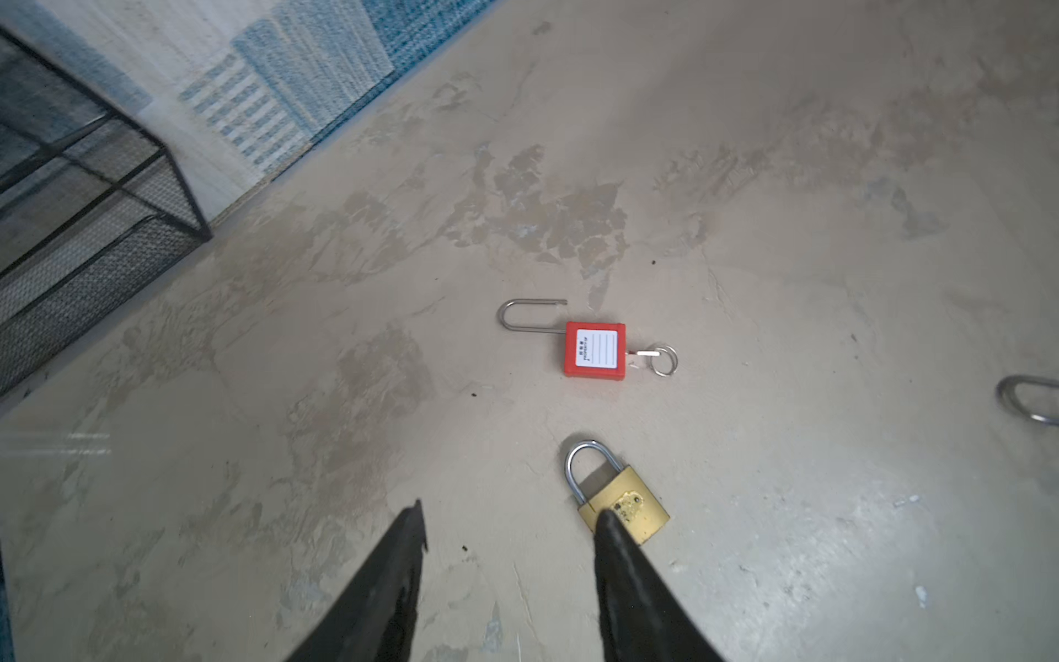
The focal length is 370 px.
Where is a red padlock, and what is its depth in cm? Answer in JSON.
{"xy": [593, 357], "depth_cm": 28.0}
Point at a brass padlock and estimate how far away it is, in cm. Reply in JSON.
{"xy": [626, 497], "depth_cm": 25.2}
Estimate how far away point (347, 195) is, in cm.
40.0
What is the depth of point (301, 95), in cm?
41.5
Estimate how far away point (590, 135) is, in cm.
36.4
